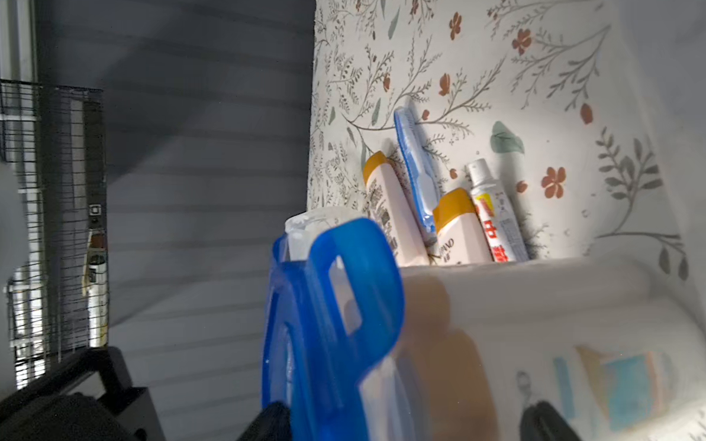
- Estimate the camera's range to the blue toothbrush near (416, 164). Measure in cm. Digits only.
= 31.3
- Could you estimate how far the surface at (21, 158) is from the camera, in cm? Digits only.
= 57.0
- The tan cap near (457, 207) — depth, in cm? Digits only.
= 24.7
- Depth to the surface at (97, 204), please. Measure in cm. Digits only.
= 51.2
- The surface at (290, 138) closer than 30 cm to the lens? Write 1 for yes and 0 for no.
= 0
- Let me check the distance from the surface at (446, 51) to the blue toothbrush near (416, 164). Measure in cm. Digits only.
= 8.4
